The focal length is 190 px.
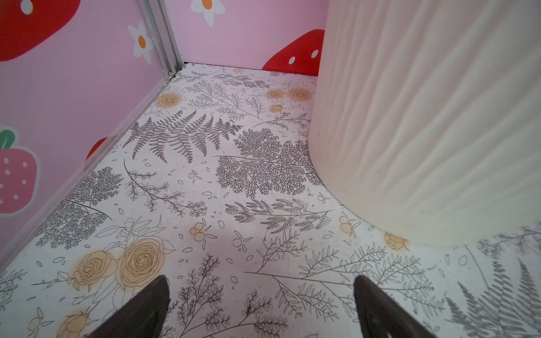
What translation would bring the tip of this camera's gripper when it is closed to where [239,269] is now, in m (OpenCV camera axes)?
(-0.019, 0.023, 0.070)

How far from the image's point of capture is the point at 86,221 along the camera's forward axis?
190 mm

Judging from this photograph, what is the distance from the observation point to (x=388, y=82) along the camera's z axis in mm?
107

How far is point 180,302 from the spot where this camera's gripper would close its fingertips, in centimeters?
9.6

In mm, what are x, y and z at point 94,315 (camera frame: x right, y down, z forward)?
(-130, 99, 146)

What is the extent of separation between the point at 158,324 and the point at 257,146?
0.198 metres

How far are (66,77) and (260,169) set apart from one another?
27.3 centimetres

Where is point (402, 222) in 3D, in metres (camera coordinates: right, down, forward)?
(0.120, 0.036, 0.162)

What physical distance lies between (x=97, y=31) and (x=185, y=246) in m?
0.321

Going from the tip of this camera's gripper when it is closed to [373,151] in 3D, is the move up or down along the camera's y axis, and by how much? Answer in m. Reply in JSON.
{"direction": "up", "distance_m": 0.069}

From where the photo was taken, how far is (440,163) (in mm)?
110

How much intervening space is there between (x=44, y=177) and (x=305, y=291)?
327mm

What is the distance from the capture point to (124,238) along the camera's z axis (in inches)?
7.07

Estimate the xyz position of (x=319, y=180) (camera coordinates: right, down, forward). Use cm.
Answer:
(6.5, 0.3, 21.8)

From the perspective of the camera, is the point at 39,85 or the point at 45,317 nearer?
the point at 45,317

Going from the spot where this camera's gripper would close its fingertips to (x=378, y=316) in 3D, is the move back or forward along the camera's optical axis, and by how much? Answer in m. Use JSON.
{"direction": "back", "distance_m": 0.020}

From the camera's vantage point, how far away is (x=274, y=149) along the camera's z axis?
0.247 metres

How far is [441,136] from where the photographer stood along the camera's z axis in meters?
0.102

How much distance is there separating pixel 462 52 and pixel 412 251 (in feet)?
0.509

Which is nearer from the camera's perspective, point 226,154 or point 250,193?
point 250,193

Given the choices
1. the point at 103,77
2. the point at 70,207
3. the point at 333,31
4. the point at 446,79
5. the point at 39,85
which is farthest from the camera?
the point at 103,77

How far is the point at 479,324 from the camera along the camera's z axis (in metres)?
0.142

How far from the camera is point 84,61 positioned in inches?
10.26

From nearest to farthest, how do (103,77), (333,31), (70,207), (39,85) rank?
(333,31) < (70,207) < (39,85) < (103,77)

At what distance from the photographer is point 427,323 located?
0.142 meters

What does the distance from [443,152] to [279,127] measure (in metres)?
0.190

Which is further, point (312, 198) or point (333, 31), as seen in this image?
point (312, 198)
